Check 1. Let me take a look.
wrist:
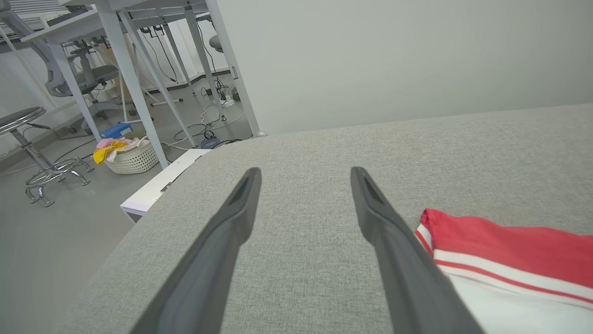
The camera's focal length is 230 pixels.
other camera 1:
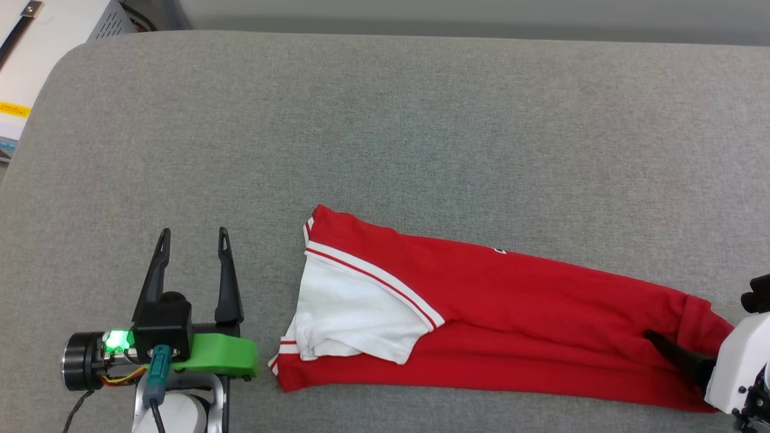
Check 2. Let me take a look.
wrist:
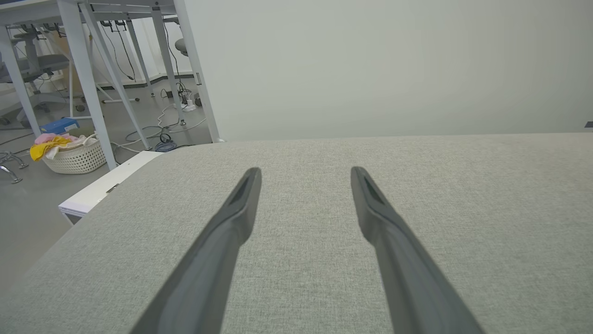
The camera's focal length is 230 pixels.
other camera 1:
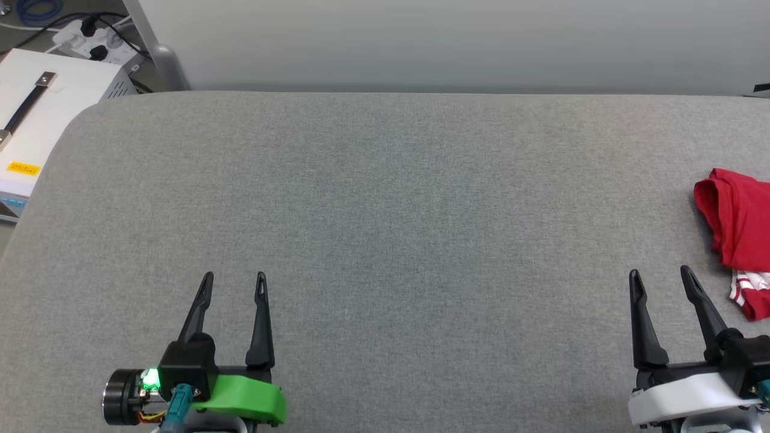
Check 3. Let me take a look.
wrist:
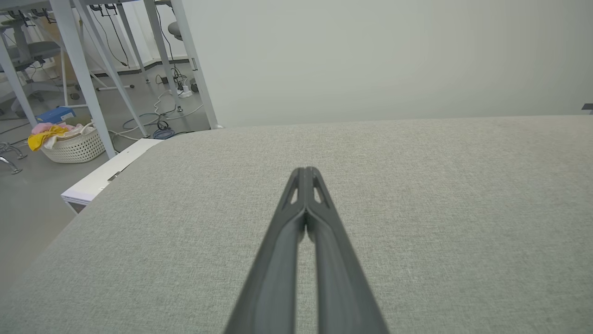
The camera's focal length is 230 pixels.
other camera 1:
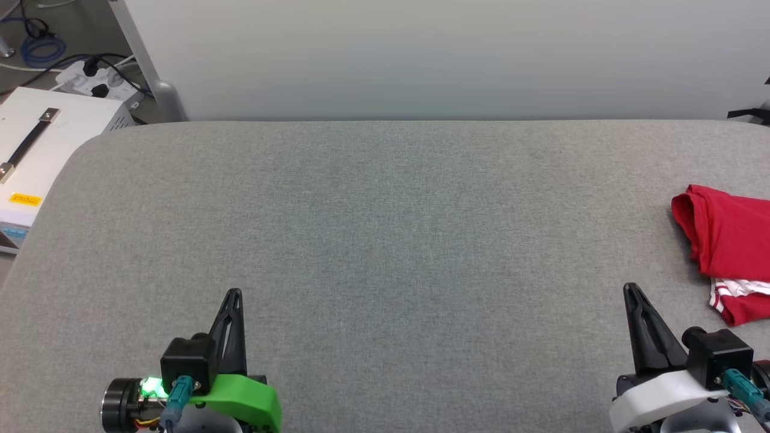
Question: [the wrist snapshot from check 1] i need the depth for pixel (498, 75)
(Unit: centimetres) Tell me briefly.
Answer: 51.3 cm, roughly.

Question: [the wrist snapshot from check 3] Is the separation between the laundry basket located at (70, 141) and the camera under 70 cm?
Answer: No.

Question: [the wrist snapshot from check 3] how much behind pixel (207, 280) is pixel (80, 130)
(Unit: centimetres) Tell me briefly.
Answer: 82.5 cm farther.

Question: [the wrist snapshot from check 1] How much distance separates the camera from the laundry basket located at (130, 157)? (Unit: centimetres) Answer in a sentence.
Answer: It's roughly 113.2 cm from the lens.

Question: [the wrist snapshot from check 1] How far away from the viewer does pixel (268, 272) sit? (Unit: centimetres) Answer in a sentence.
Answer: It's roughly 20.8 cm from the lens.

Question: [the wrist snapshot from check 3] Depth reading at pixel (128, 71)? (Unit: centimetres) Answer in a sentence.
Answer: The depth is 221.0 cm.

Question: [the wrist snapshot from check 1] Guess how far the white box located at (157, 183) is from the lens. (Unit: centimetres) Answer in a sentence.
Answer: Its depth is about 77.1 cm.

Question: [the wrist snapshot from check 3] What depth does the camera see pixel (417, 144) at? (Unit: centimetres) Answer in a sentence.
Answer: The camera is 35.7 cm from pixel (417, 144).

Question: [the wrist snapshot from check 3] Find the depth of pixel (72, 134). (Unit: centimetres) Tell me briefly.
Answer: About 101.4 cm.

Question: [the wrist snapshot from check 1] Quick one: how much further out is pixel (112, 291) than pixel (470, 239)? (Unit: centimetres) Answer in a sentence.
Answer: It's 6.0 cm farther away.

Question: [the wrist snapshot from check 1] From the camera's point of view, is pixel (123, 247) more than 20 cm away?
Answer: Yes.

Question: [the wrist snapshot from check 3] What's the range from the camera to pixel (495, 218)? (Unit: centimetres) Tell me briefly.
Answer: 23.2 cm, roughly.

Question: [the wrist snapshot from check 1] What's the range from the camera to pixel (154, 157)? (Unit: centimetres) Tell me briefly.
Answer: About 122.2 cm.

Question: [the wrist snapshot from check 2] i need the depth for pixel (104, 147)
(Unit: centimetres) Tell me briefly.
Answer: Approximately 94.4 cm.

